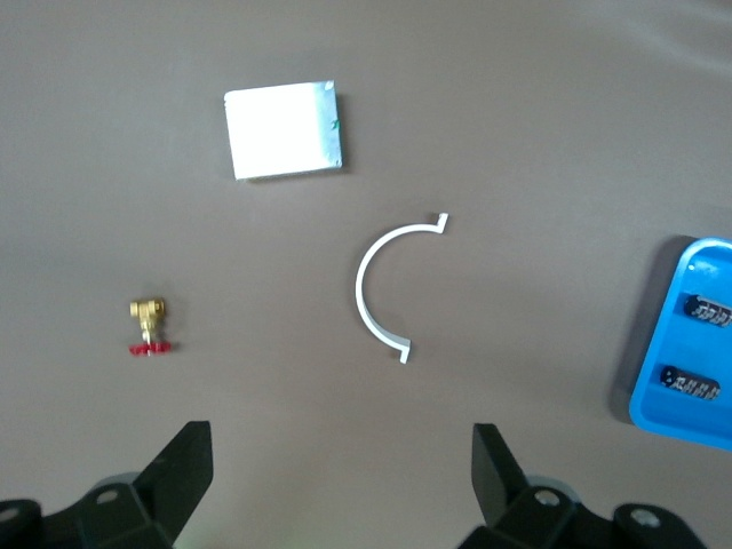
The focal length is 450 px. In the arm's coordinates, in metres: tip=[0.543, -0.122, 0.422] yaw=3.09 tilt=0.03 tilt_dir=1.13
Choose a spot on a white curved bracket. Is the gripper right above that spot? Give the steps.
White curved bracket: at (392, 340)
Going straight down, the gripper lands at: (366, 287)
Gap right in the image: about 0.034 m
Gap up in the image: about -0.067 m
Image right, in the arm's axes = (cos(yaw), sin(yaw)) = (cos(3.09), sin(3.09)) = (-0.999, 0.052)
Image up, in the arm's axes = (-sin(yaw), cos(yaw)) = (-0.052, -0.999)
Move = gap right * image right + gap up * image up = 0.034 * (-0.999, 0.052) + (-0.067) * (-0.052, -0.999) = (-0.030, 0.069) m
Target = tip + move = (0.543, -0.122) + (-0.030, 0.069) = (0.513, -0.053) m
Distance to move = sqrt((-0.030)^2 + 0.069^2) = 0.075 m
Lined up (within 0.02 m)? 0.075 >= 0.02, so no
